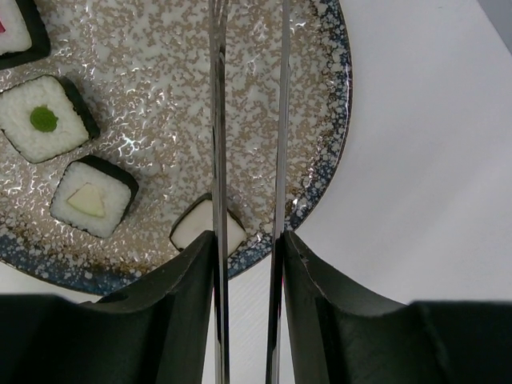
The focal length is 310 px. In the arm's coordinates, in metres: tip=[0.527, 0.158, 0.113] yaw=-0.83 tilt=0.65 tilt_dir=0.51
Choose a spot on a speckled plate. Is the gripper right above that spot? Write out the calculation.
Speckled plate: at (134, 55)
Going straight down, the gripper lands at: (229, 196)
Error right in the image: about -0.059 m
Error up in the image: about 0.092 m
Image right, in the arm's axes = (cos(yaw), sin(yaw)) = (cos(-0.83), sin(-0.83)) = (0.675, -0.738)
Image up, in the arm's axes = (-sin(yaw), cos(yaw)) = (0.738, 0.675)
Move = error right * image right + error up * image up = -0.059 * (0.675, -0.738) + 0.092 * (0.738, 0.675) = (0.028, 0.106) m
New position = tip + move = (0.527, 0.158) + (0.028, 0.106) = (0.555, 0.264) m
Length of the move = sqrt(0.028^2 + 0.106^2) = 0.110 m
Lined up (within 0.02 m)? 0.110 >= 0.02, so no
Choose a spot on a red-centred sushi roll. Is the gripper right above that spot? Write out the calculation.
Red-centred sushi roll: at (24, 36)
Going straight down, the gripper lands at: (229, 196)
Error right in the image: about -0.108 m
Error up in the image: about 0.095 m
Image right, in the arm's axes = (cos(yaw), sin(yaw)) = (cos(-0.83), sin(-0.83)) = (0.675, -0.738)
Image up, in the arm's axes = (-sin(yaw), cos(yaw)) = (0.738, 0.675)
Move = error right * image right + error up * image up = -0.108 * (0.675, -0.738) + 0.095 * (0.738, 0.675) = (-0.003, 0.144) m
New position = tip + move = (0.527, 0.158) + (-0.003, 0.144) = (0.524, 0.302) m
Length of the move = sqrt((-0.003)^2 + 0.144^2) = 0.144 m
Lined up (within 0.02 m)? 0.144 >= 0.02, so no
